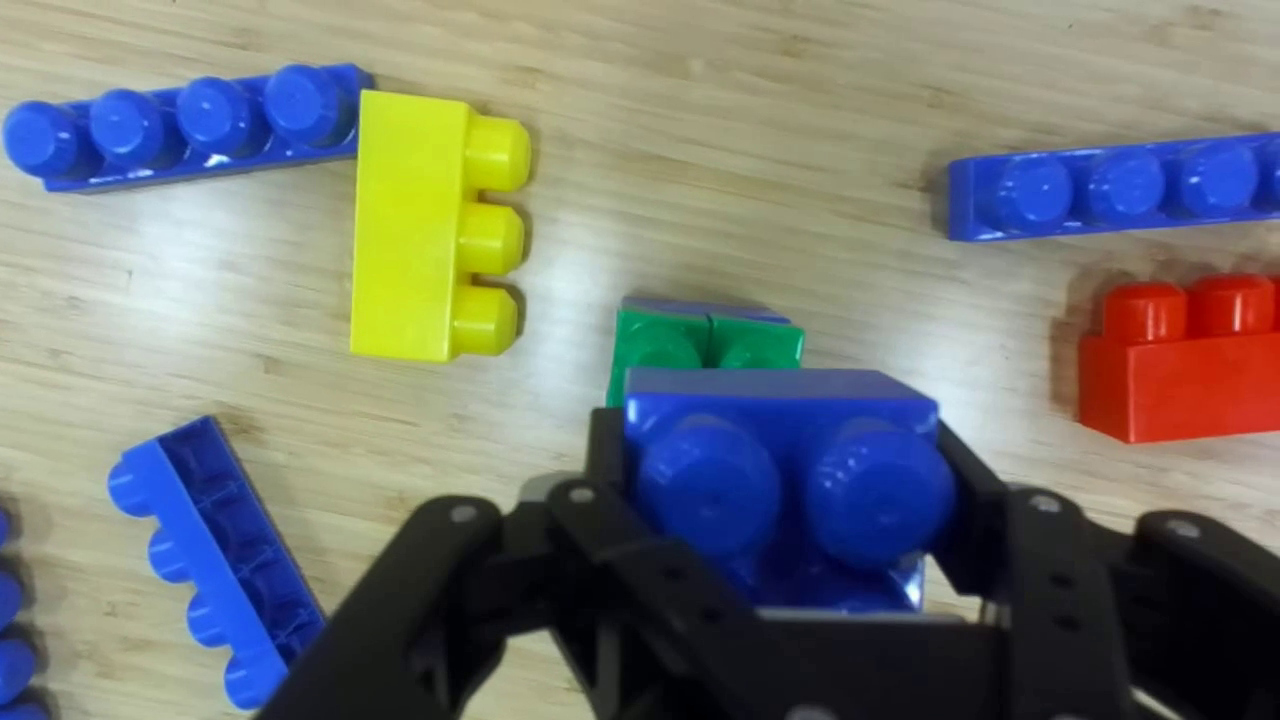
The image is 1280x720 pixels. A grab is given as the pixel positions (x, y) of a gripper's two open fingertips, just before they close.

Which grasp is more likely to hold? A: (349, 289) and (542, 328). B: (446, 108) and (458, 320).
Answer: A

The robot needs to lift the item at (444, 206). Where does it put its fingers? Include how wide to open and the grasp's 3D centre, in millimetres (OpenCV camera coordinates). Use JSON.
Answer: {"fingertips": [[350, 222], [553, 246]], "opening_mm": 82, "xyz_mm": [-76, -52, 295]}

